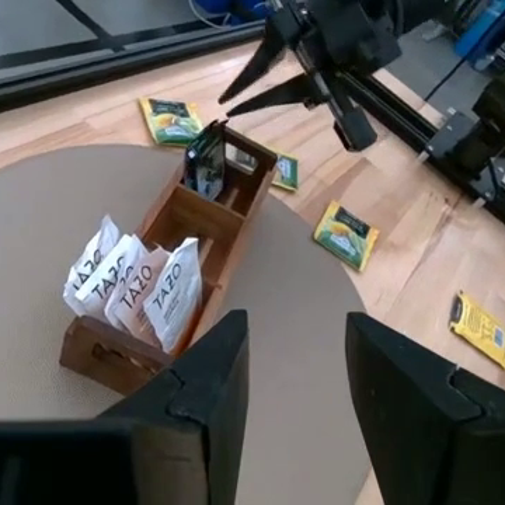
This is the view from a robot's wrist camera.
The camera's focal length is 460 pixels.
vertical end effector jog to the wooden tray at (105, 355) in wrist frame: Down: 9.6 centimeters
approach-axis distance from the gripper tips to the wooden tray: 14.2 centimeters
